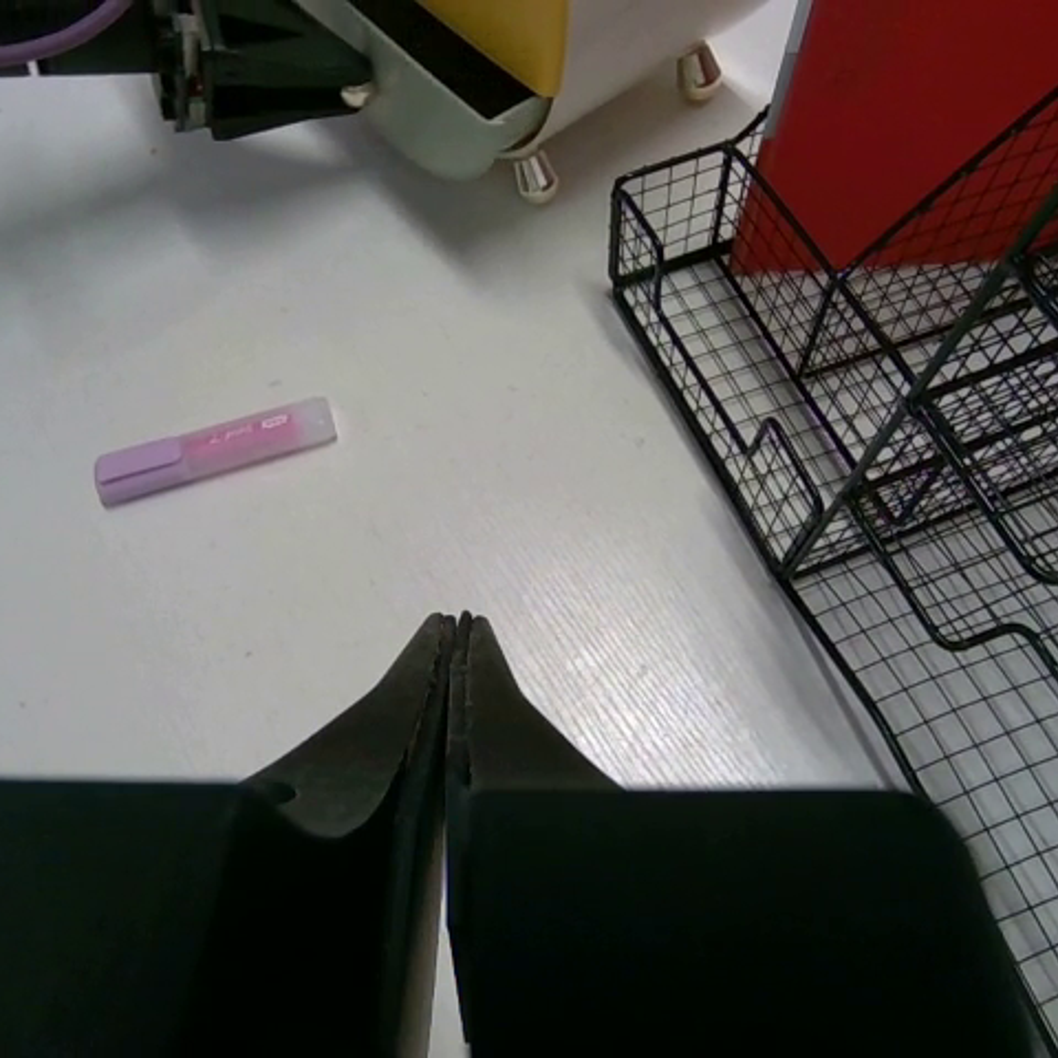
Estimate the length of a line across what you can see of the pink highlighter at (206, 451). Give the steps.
True size: about 11.7 cm
Edges: (95, 483), (332, 415)
Size in pixels = sqrt((332 - 95)^2 + (483 - 415)^2) = 247 px
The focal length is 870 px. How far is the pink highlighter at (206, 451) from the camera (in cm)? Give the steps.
Depth = focal length * true size / size in pixels = 870 * 11.7 / 247 = 41.2 cm
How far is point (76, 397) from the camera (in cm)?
45.0
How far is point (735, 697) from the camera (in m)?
0.362
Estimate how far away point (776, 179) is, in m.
0.389
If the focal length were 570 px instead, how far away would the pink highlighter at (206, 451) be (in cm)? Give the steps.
Depth = focal length * true size / size in pixels = 570 * 11.7 / 247 = 27.0 cm
